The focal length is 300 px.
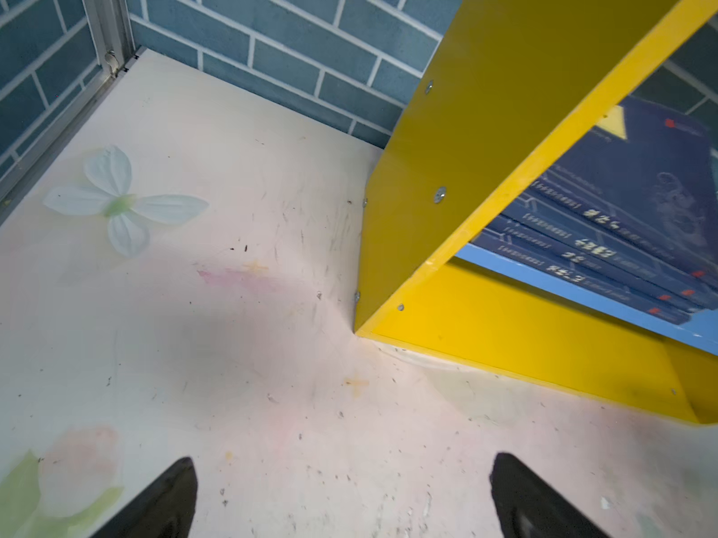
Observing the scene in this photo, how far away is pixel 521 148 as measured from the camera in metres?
0.143

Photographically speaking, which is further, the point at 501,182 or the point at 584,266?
the point at 584,266

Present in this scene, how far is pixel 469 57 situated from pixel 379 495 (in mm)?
303

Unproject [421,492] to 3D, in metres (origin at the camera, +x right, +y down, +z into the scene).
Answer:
(0.050, 0.169, 0.237)

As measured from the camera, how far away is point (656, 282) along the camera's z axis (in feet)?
0.640

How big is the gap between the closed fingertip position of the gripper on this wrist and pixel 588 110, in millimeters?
147

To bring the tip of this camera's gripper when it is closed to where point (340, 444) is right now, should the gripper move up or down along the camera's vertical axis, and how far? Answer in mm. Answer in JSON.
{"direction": "down", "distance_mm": 74}

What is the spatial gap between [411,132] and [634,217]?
6.91 inches

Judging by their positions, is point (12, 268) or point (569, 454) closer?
point (12, 268)

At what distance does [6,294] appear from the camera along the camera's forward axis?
0.636 ft

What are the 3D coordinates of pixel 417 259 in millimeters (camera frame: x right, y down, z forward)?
(39, -5, 206)

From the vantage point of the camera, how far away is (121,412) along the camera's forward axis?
0.185 metres

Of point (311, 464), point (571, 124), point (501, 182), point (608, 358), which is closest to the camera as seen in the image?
point (571, 124)

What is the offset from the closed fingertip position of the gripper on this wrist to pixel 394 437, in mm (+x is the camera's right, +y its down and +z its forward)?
(34, 78, 158)

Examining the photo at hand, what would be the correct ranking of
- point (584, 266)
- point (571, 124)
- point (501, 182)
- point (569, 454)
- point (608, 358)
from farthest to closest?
point (608, 358) > point (569, 454) > point (584, 266) > point (501, 182) > point (571, 124)

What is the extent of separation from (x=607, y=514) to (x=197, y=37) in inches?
26.90

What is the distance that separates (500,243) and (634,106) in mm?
172

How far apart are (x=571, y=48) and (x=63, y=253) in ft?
1.102

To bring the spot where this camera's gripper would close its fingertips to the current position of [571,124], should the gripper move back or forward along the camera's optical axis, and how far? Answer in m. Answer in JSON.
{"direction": "forward", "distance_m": 0.034}

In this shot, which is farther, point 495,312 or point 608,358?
point 608,358

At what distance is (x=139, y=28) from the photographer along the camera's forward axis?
0.386m

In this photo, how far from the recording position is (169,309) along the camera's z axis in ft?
0.759

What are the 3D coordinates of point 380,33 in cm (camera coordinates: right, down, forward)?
(2.4, -26.0, 37.8)

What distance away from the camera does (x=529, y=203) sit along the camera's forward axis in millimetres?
162

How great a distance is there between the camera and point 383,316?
0.831 ft

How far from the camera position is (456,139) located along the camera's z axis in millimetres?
203

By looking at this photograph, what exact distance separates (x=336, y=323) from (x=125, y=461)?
0.175m
